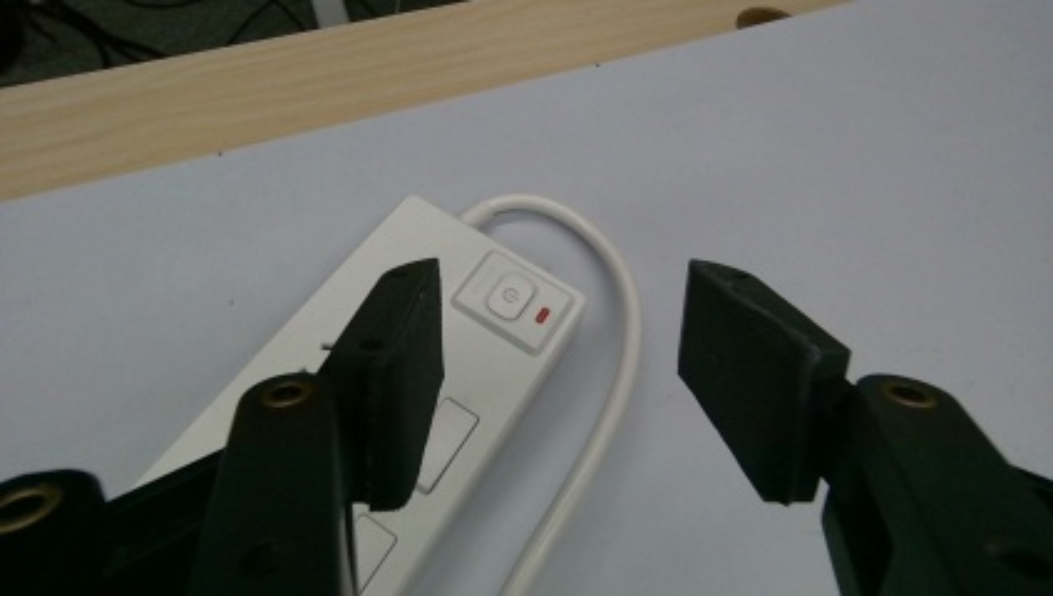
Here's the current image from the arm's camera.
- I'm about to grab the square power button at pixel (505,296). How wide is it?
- The breadth of the square power button at pixel (505,296) is about 1.5 in.
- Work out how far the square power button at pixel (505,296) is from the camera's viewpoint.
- Seen from the camera, the square power button at pixel (505,296) lies at a depth of 7.8 in.
